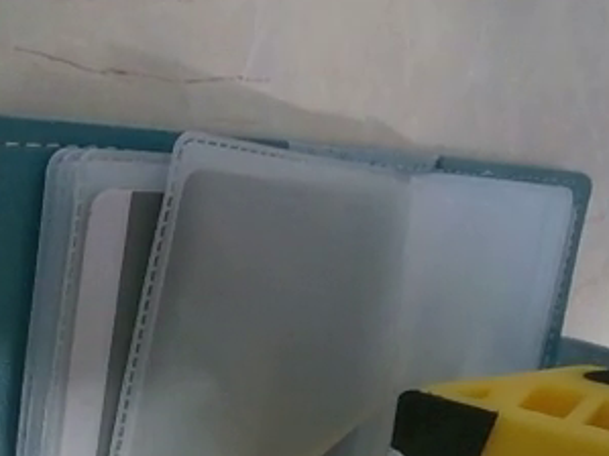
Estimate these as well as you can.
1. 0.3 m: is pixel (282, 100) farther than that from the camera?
no
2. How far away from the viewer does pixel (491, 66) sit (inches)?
Somewhere near 6.9 in.
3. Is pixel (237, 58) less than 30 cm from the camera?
yes
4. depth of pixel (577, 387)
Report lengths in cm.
About 16.2 cm from the camera.
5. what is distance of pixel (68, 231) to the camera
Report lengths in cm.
Pixel (68, 231) sits about 10.8 cm away.
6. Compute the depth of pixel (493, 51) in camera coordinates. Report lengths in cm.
Depth: 17.5 cm.
